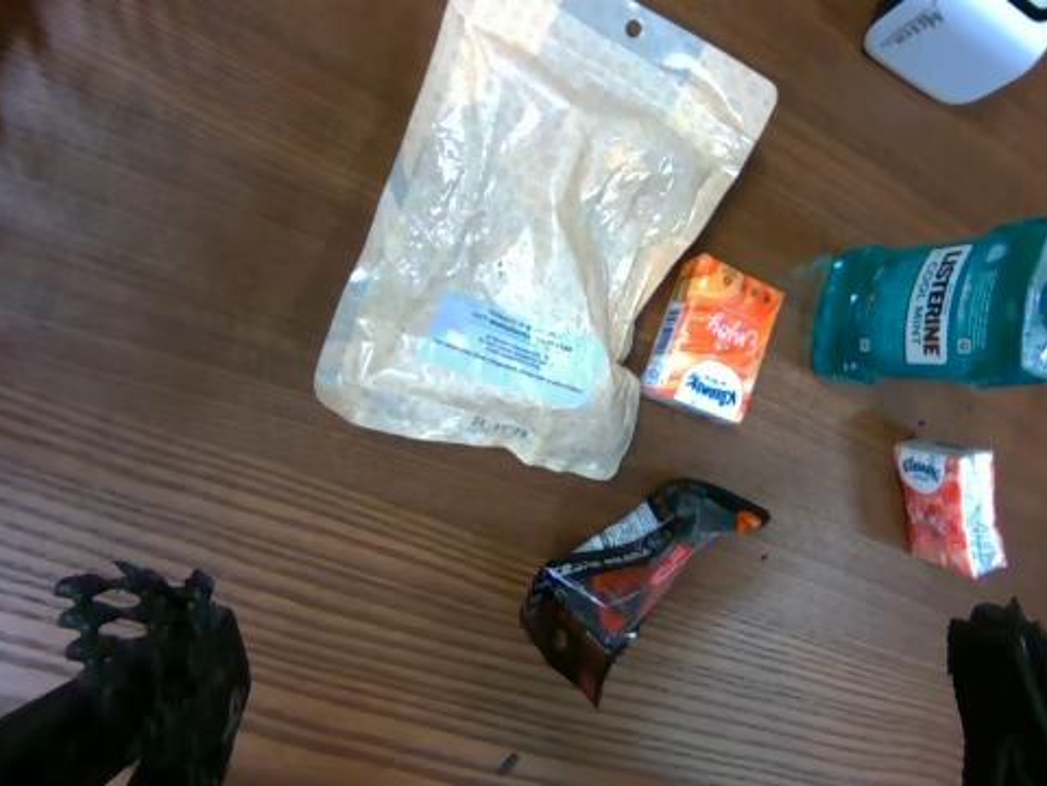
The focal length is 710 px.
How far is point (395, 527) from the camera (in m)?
0.327
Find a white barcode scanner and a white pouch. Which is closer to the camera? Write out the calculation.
White barcode scanner: at (960, 44), depth ~ 38.6 cm
White pouch: at (587, 121), depth ~ 31.9 cm
Comparison: 31.9 < 38.6
Closer: white pouch
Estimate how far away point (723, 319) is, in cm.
35.2
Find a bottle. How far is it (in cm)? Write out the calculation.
Pixel: (969, 313)
Endpoints: (993, 233), (1004, 385)
Size in pixels = sqrt((1004 - 993)**2 + (385 - 233)**2) = 152 px
Actual size ~ 6.9 cm
Distance from the camera = focal length * actual size / size in pixels = 710 * 6.9 / 152 = 32.2 cm
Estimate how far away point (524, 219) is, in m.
0.311
